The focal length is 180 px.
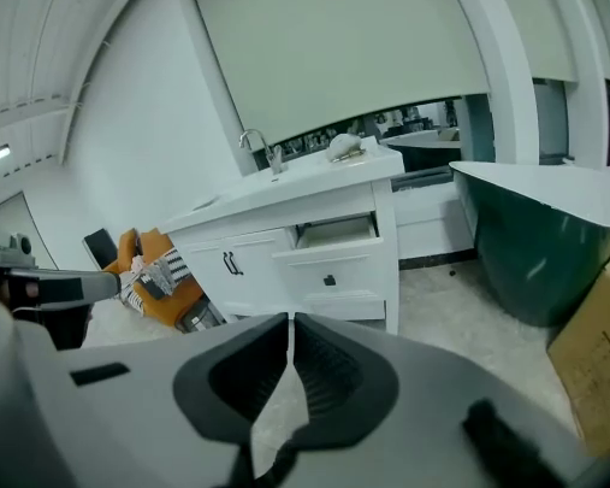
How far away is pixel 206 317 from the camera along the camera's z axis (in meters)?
1.03

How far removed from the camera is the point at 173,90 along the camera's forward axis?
788mm

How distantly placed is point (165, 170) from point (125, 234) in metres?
1.44

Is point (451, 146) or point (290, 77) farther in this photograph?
point (451, 146)

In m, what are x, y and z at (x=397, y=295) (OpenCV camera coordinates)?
(0.356, 0.203, 0.661)

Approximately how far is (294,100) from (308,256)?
0.98 meters

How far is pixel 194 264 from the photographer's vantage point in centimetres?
85.7

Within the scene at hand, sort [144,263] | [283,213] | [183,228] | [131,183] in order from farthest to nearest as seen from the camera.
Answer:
[144,263], [131,183], [183,228], [283,213]

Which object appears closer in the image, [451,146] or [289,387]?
[289,387]

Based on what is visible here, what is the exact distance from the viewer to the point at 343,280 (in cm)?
50.5

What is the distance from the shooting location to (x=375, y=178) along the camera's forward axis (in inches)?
16.34

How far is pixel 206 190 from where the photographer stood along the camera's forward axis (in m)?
1.15

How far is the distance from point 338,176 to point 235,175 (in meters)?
0.85

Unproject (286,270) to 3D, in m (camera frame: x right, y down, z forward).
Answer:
(-0.051, 0.077, 0.521)

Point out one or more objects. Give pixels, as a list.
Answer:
- drawer (337, 241)

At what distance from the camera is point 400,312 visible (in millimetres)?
902

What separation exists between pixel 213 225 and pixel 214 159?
619 mm

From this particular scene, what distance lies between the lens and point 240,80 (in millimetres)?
864
